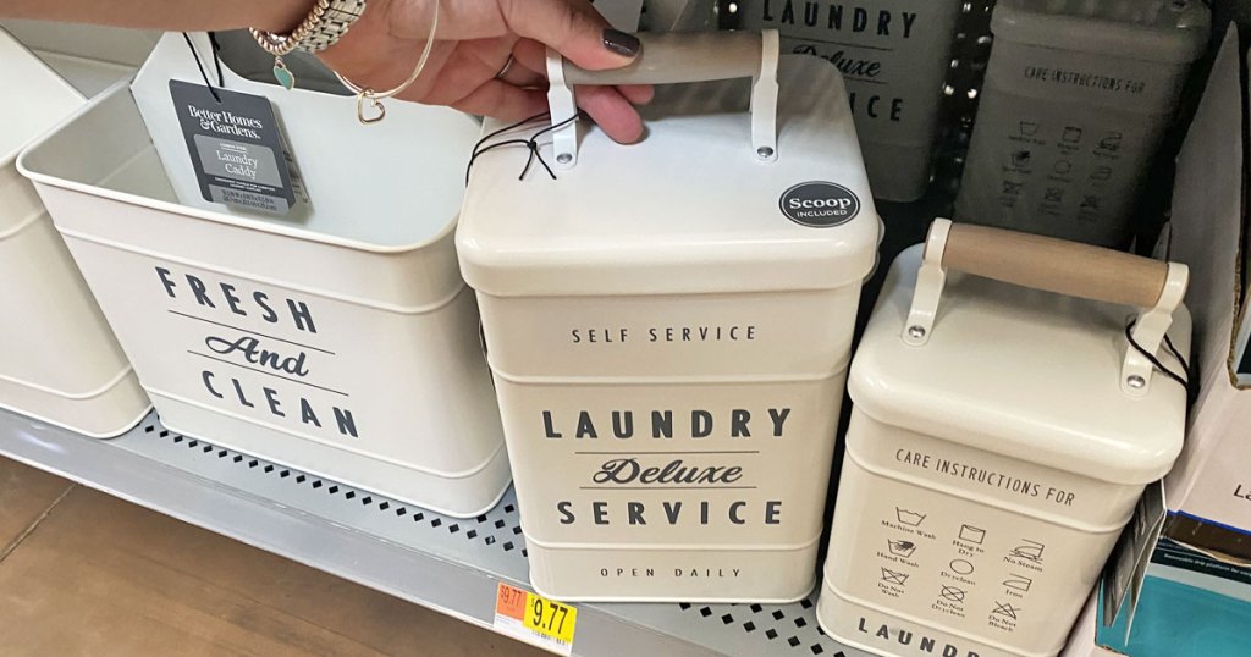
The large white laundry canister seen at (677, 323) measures 15.9 cm across.
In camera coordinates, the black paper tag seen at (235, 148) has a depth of 80.4 cm.
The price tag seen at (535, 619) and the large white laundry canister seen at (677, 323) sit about 22.6 cm from each other.
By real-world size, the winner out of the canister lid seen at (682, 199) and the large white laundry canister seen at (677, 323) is the large white laundry canister.
